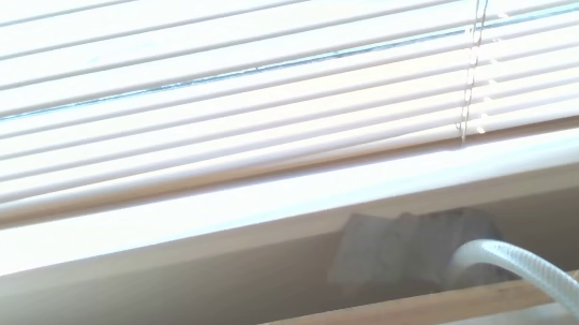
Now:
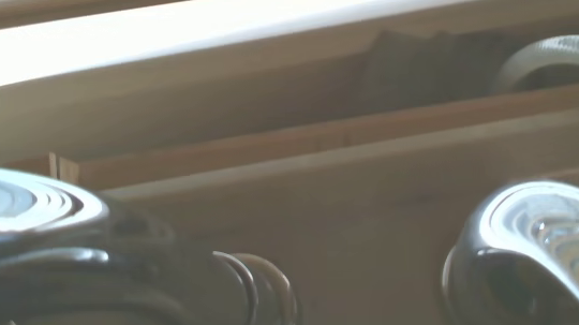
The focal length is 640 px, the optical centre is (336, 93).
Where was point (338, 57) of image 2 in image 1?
[316, 235]
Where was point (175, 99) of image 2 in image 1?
[170, 273]
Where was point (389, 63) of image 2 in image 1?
[362, 238]
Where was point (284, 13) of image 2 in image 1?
[267, 201]
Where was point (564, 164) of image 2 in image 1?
out of view
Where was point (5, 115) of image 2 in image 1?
[19, 291]
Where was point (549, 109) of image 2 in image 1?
[484, 310]
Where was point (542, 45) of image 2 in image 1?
[480, 245]
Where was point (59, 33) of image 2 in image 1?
[72, 226]
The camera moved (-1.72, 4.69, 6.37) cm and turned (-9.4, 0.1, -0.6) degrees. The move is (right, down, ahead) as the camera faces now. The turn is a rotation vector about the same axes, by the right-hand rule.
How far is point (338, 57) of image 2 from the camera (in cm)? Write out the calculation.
Match in image 1: (316, 235)
Lens distortion: small
Corrected for the turn = (316, 235) rotated by (9.4, -0.1, 0.6) degrees = (314, 128)
Parallax in y = 128 - 57 = 71 px
Pixels from centre = 128 - 93 = 35 px
Depth = (focal length * move down - pixels from centre * move ahead) / parallax = (640 * 4.69 - 35 * 6.37) / 71 = (3001.6 - 222.95) / 71 = 2778.65 / 71 = 39.1 cm
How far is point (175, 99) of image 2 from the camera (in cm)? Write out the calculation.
Match in image 1: (170, 273)
Lens distortion: small
Corrected for the turn = (170, 273) rotated by (9.4, -0.1, 0.6) degrees = (173, 162)
Parallax in y = 162 - 99 = 63 px
Pixels from centre = 162 - 93 = 69 px
Depth = (focal length * move down - pixels from centre * move ahead) / parallax = (640 * 4.69 - 69 * 6.37) / 63 = (3001.6 - 439.53) / 63 = 2562.07 / 63 = 40.7 cm
